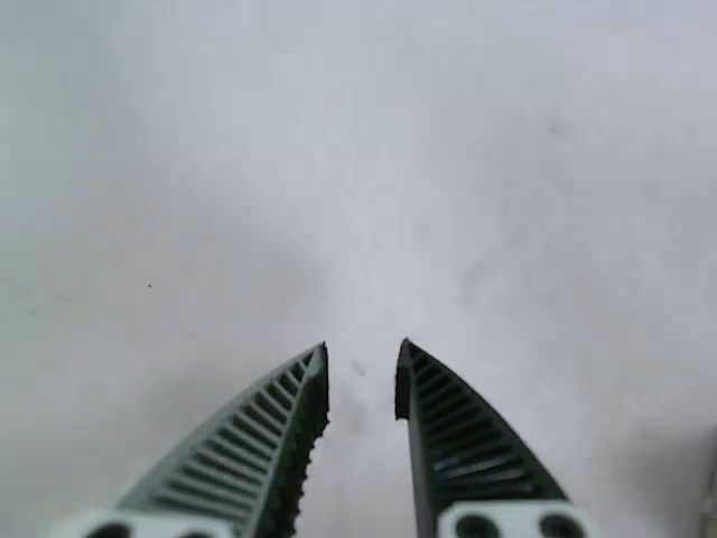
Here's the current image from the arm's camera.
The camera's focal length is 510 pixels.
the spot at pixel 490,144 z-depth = 18 cm
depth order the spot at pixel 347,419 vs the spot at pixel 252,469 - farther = The spot at pixel 347,419
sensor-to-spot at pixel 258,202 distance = 17 cm
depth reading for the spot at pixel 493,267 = 17 cm
